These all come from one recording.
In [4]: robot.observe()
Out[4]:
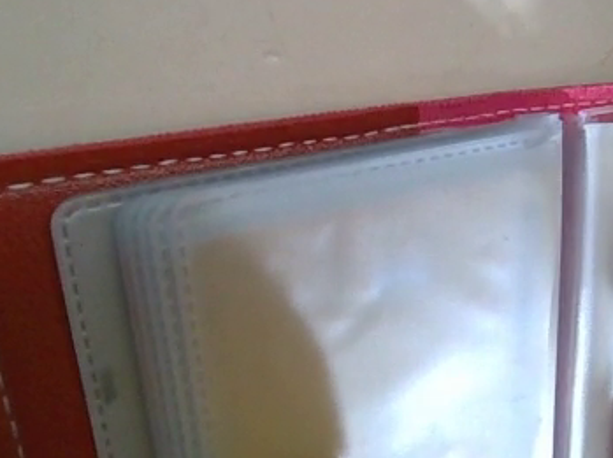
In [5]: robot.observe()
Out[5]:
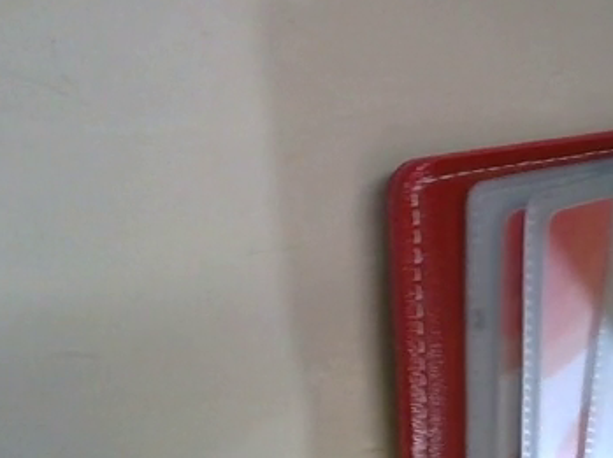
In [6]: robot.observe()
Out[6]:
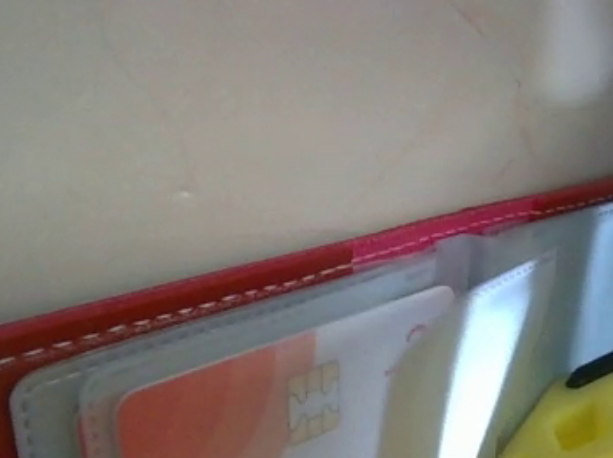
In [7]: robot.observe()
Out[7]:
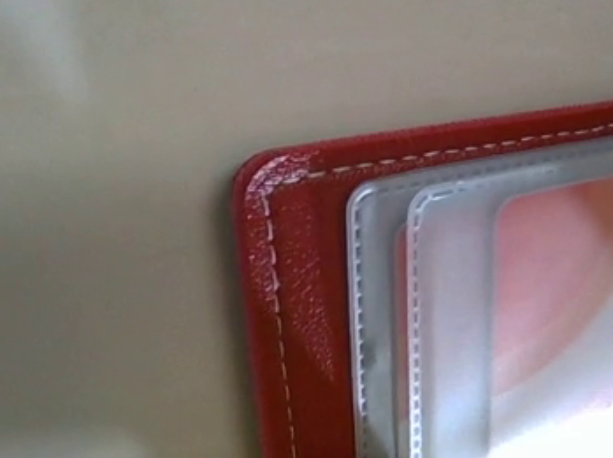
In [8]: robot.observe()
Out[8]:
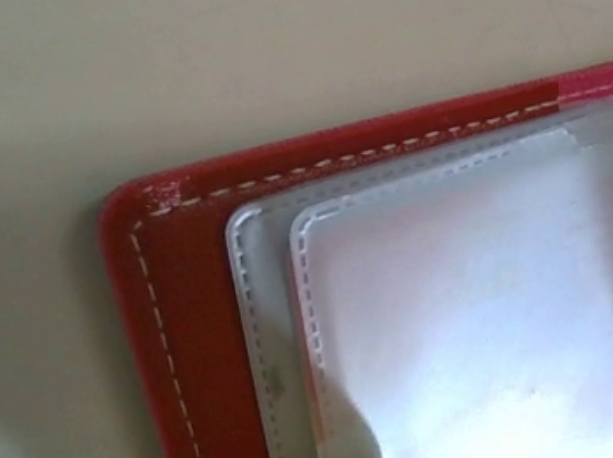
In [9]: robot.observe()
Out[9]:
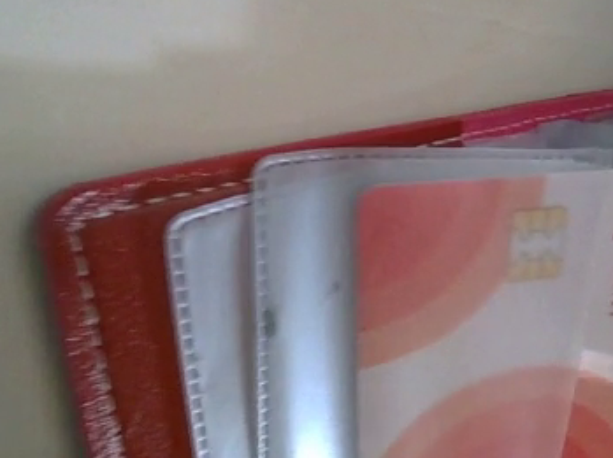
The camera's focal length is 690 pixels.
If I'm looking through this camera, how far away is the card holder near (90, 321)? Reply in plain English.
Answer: The card holder near (90, 321) sits about 0.079 m away.
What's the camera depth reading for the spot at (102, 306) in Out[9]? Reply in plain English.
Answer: Its depth is about 0.079 m.
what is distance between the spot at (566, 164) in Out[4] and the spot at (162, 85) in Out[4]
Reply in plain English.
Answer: Approximately 0.059 m.
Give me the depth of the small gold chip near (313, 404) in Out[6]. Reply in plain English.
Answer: That's 0.101 m.
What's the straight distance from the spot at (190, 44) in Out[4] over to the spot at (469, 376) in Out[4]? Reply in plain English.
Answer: I'd say 0.057 m.
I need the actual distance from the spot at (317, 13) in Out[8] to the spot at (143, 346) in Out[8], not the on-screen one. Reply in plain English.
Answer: approx 0.040 m
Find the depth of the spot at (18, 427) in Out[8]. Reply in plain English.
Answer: 0.078 m or so.
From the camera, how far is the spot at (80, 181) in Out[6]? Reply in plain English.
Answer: The spot at (80, 181) in Out[6] sits about 0.080 m away.
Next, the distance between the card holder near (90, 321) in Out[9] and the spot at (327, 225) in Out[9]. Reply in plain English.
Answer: Best guess: 0.030 m.
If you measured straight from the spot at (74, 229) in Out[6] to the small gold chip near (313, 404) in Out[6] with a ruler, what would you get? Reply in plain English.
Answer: Best guess: 0.042 m.
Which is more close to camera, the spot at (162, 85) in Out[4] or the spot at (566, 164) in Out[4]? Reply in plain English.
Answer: That would be the spot at (162, 85) in Out[4].
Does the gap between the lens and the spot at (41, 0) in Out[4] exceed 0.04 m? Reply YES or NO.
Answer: YES
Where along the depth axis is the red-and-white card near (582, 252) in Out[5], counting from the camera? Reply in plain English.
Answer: Somewhere near 0.113 m.
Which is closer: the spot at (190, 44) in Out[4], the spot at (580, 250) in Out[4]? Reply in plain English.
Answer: the spot at (190, 44) in Out[4]
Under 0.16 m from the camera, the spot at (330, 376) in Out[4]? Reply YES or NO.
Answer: YES
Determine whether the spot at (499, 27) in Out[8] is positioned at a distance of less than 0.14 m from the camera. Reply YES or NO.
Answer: YES
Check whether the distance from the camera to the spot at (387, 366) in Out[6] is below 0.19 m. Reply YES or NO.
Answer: YES
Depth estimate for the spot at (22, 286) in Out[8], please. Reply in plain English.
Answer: Estimated at 0.073 m.
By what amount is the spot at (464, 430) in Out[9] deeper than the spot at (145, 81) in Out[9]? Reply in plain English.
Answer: Depth difference is 0.028 m.
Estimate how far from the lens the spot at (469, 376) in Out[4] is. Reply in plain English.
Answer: The camera is 0.095 m from the spot at (469, 376) in Out[4].
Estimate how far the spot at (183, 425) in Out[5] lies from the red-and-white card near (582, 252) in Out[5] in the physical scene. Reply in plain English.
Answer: The distance is about 0.070 m.
